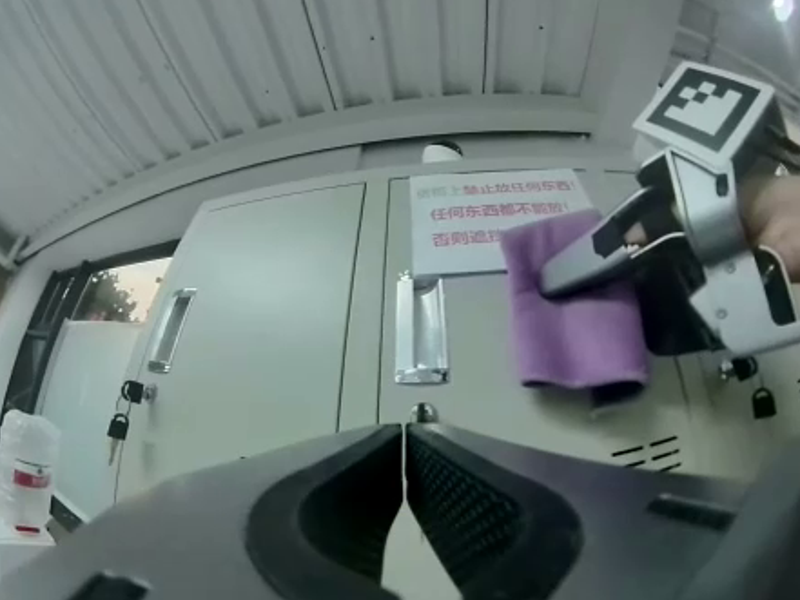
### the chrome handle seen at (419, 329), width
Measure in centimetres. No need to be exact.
4 centimetres

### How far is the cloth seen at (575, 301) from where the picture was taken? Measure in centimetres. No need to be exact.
17 centimetres

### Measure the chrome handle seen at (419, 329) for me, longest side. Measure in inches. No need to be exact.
3 inches

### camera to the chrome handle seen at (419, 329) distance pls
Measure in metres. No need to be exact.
0.23 metres

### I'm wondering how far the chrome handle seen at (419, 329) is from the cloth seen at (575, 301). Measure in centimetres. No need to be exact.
12 centimetres

